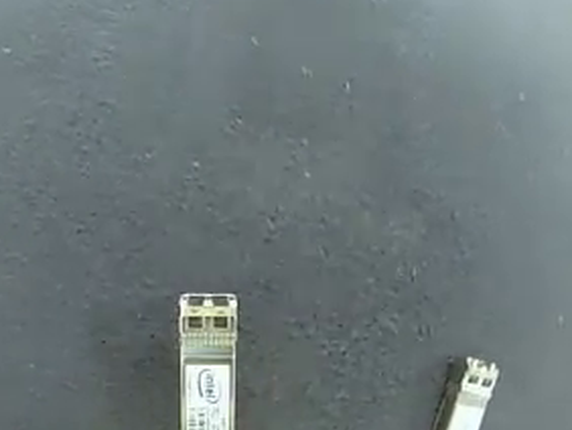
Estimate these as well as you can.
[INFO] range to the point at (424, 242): 5.4in
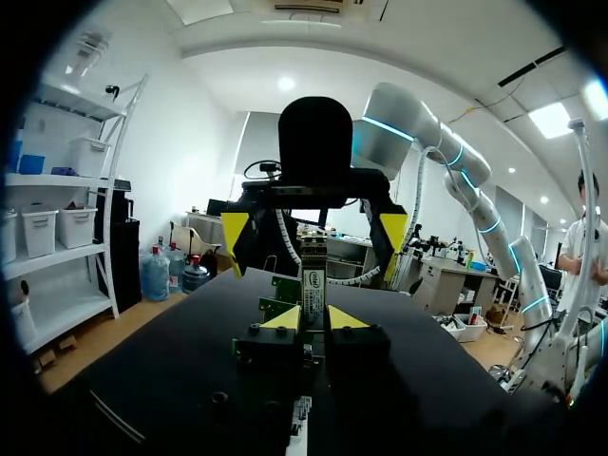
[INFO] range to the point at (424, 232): 115.0in
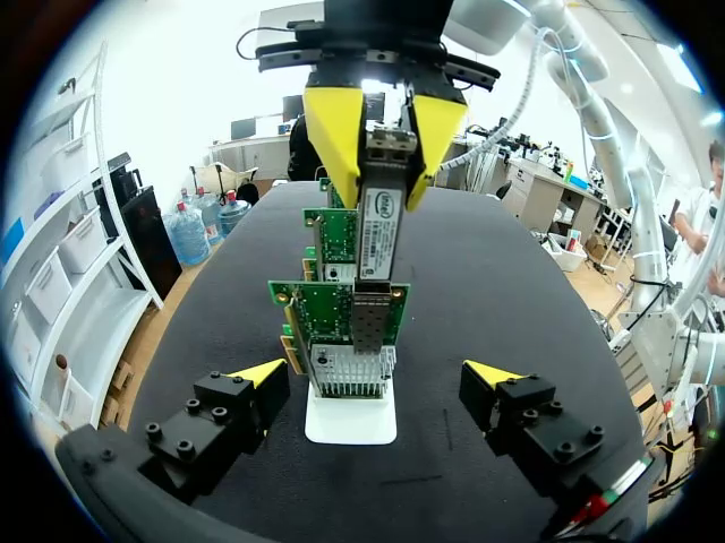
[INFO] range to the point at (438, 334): 10.6in
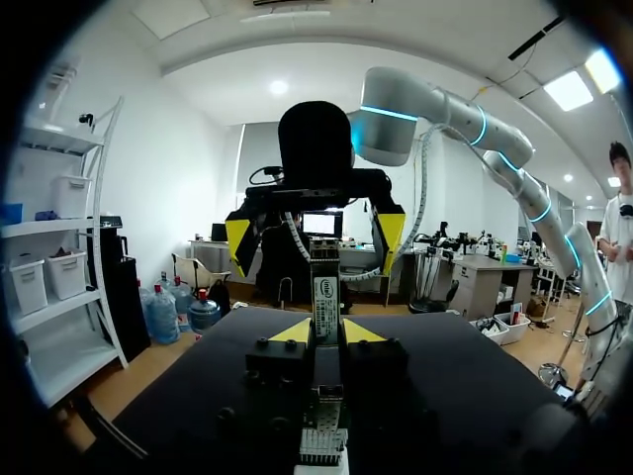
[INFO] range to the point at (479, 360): 11.6in
